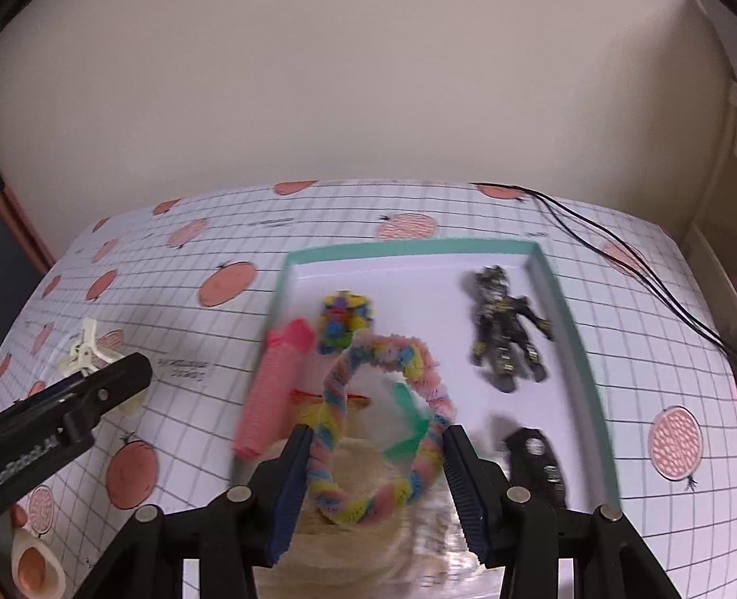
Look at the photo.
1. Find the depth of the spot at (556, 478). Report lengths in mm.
134 mm.
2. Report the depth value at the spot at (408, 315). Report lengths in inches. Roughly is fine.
10 in.
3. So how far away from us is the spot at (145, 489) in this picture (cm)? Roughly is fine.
18 cm.
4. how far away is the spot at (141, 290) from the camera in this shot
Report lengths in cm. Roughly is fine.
36 cm.
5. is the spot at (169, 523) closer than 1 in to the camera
No.
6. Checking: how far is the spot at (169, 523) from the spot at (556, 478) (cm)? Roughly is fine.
18 cm.
